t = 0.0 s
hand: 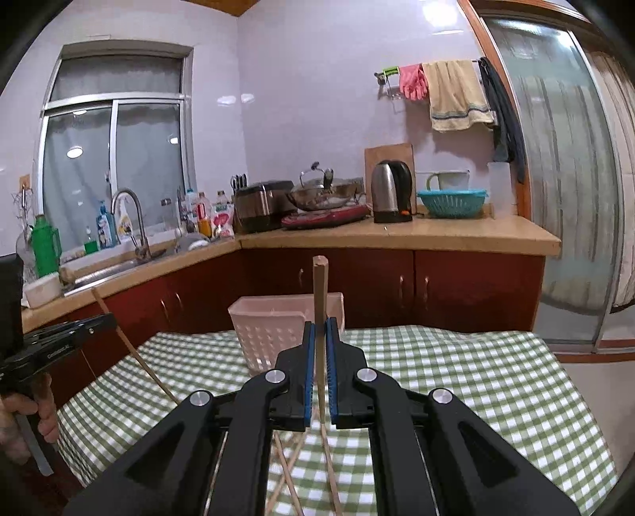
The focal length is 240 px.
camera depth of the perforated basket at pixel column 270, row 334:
36.5 cm
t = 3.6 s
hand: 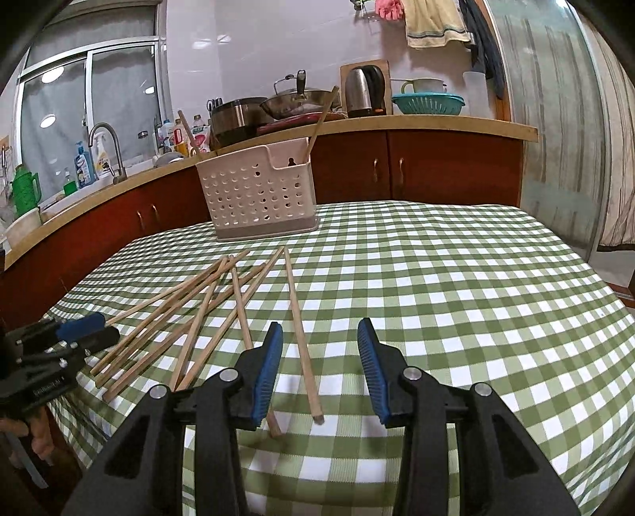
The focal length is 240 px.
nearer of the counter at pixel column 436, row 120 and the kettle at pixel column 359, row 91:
The counter
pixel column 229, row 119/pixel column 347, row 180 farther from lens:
Pixel column 229, row 119
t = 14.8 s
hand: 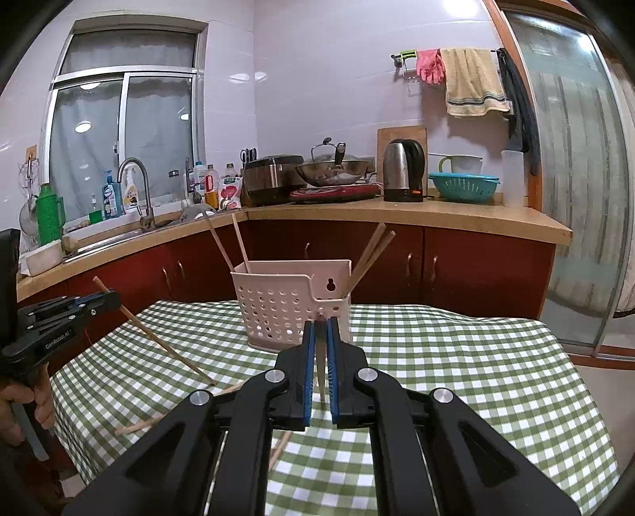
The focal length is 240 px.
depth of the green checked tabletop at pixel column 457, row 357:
32.5 cm
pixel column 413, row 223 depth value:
58.3 cm
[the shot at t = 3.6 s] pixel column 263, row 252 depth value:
33.3 cm
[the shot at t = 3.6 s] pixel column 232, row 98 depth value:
133.4 cm
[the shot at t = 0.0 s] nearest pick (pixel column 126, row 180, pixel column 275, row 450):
Pixel column 275, row 450
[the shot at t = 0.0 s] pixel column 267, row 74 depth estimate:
131.0 cm
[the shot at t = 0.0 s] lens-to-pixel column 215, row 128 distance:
139.9 cm
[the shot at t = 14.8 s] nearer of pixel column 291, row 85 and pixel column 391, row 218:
Pixel column 391, row 218
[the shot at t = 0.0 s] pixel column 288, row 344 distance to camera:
36.6 cm
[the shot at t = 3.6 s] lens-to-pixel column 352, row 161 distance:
64.6 cm
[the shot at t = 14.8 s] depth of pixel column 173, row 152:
127.6 cm
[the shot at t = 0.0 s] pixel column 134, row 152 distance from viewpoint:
111.6 cm
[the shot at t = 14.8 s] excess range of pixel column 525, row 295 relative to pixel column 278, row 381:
38.4 cm
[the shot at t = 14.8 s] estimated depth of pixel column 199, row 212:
98.7 cm
